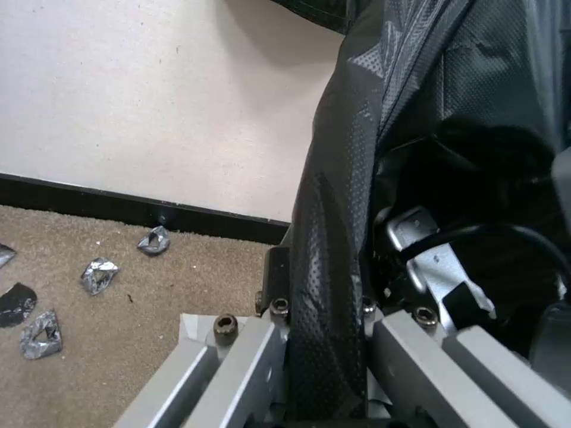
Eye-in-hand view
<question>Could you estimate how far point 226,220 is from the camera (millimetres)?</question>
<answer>The depth is 638 mm.</answer>
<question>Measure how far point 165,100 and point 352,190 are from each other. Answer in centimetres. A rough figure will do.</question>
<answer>They're about 47 cm apart.</answer>
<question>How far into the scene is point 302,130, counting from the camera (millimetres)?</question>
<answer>562 mm or so.</answer>
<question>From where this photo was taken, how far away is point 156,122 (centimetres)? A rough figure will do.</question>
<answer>Around 51 cm.</answer>
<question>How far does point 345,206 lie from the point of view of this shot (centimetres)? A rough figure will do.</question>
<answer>Roughly 11 cm from the viewpoint.</answer>
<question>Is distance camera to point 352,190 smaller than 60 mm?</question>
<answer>No.</answer>
